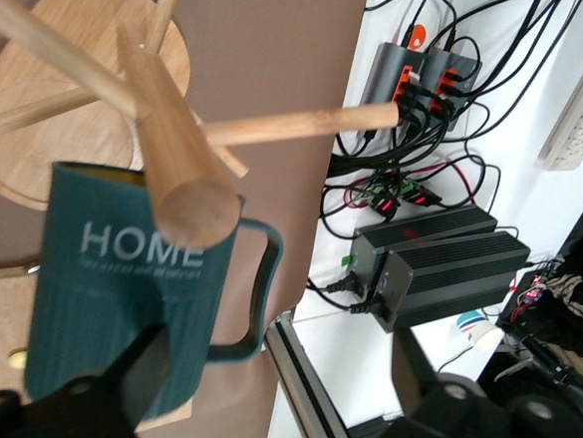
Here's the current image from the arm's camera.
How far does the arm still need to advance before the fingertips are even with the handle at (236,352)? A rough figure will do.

Around 4cm

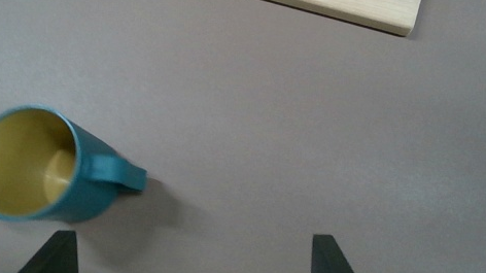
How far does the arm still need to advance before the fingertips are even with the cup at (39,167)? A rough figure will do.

Around 18cm

